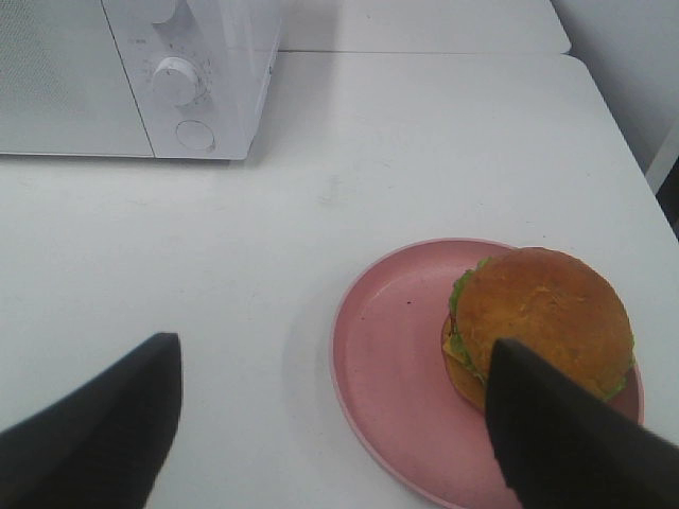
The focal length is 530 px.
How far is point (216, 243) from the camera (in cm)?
47.7
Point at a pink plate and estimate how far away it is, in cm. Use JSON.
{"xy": [387, 351], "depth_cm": 39.3}
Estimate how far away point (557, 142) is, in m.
0.566
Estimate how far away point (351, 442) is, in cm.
35.3
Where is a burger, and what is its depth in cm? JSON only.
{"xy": [541, 319], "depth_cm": 29.1}
